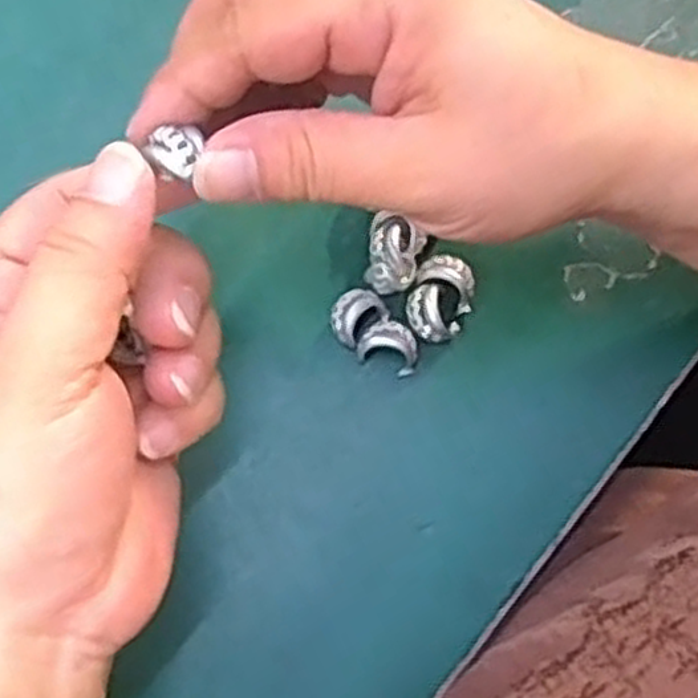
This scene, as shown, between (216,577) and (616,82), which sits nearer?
(616,82)

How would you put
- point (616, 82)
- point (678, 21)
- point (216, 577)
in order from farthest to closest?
point (678, 21) → point (216, 577) → point (616, 82)

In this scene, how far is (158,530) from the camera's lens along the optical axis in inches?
9.57

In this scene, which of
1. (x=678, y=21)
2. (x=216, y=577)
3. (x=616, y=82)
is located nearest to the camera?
(x=616, y=82)

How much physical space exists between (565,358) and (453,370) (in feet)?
0.118

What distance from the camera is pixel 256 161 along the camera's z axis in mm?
219

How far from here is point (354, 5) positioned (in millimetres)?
206

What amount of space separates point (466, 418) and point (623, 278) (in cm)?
6.8

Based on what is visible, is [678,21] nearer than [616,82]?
No

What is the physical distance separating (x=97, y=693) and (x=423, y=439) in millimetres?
118

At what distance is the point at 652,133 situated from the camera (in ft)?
0.713

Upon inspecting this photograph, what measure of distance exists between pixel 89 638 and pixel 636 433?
17.2 centimetres

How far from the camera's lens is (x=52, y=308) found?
0.201 m

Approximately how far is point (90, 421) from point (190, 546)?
0.327ft

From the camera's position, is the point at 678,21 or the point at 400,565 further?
the point at 678,21

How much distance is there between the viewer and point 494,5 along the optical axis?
0.676ft

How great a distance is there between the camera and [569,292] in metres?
0.315

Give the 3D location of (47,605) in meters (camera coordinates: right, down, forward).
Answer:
(-0.061, 0.051, 0.209)

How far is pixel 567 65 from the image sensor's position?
21.0 centimetres

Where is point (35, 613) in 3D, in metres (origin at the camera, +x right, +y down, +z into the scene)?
(-0.063, 0.052, 0.208)

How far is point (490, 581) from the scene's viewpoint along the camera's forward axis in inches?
11.70

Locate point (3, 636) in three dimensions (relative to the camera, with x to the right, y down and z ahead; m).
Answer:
(-0.069, 0.056, 0.206)

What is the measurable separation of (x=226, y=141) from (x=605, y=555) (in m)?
0.162
